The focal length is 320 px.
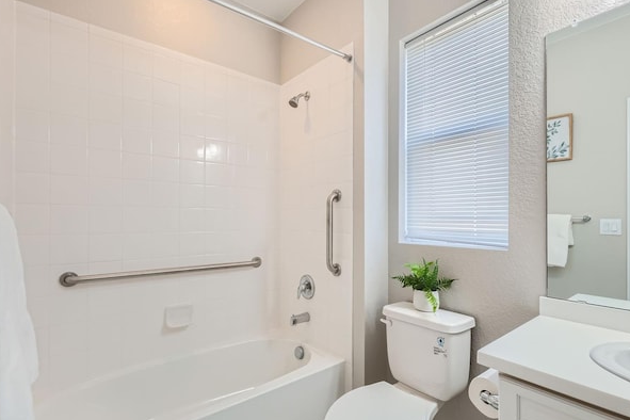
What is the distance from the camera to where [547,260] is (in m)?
1.22

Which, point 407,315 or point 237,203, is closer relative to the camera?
point 407,315

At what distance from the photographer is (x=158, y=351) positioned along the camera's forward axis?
5.94 feet

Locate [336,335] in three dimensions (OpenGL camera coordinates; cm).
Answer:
(12, -73, -182)

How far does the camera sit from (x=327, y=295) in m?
1.89

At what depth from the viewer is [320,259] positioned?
6.43 feet

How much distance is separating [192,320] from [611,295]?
2001 millimetres

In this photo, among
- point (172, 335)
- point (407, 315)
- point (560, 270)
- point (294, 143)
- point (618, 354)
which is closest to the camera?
point (618, 354)

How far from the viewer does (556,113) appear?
47.4 inches

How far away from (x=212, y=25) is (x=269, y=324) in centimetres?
207

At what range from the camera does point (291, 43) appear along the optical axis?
2272 mm

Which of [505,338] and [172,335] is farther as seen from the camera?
[172,335]

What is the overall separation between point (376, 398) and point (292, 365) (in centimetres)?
80

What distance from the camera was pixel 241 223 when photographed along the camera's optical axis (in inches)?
85.0

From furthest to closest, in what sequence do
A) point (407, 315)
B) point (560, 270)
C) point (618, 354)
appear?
1. point (407, 315)
2. point (560, 270)
3. point (618, 354)

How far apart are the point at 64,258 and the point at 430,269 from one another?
182 centimetres

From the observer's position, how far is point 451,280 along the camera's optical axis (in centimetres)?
151

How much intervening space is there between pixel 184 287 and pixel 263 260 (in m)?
0.56

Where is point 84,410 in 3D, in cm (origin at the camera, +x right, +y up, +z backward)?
(-111, -97, -151)

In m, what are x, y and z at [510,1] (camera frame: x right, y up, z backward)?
(0.84, 0.89, -1.36)

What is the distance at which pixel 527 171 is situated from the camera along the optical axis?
1.29m

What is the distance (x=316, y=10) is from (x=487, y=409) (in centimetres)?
229

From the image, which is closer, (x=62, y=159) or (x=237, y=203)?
(x=62, y=159)
